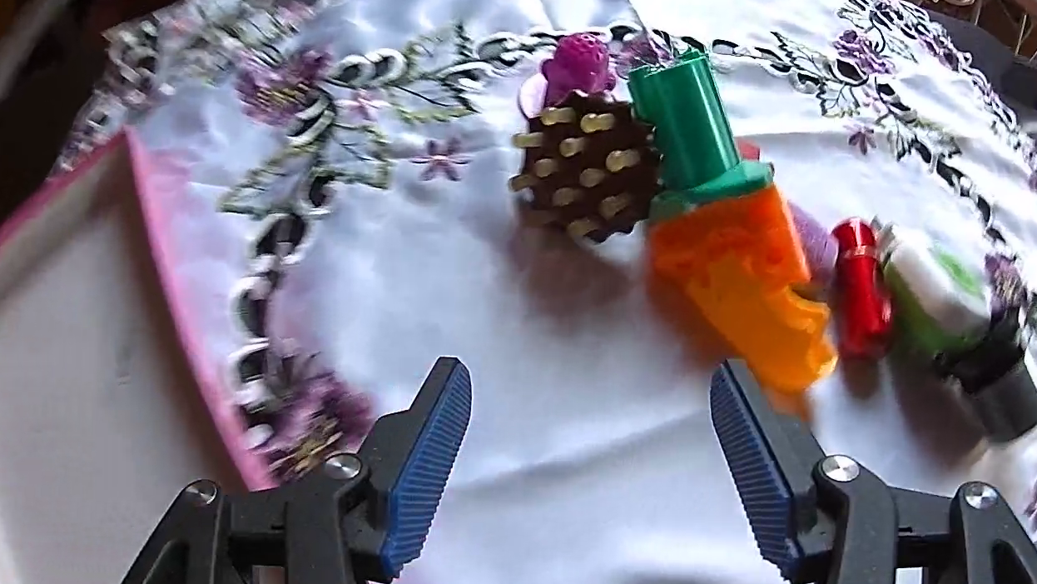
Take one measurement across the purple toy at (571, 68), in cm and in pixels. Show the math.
Physical size ≈ 3.6 cm
Edge pixels: (542, 74), (610, 60)
Size in pixels = √((610 − 542)² + (74 − 60)²) = 69 px
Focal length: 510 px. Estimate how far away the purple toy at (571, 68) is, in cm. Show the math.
Distance from the camera = focal length × physical size ÷ size in pixels = 510 × 3.6 ÷ 69 = 26.6 cm
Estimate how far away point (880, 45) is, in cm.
39.7
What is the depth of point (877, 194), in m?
0.284
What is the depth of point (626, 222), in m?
0.208
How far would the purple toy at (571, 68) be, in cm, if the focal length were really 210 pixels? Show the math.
Distance from the camera = focal length × physical size ÷ size in pixels = 210 × 3.6 ÷ 69 = 11.0 cm
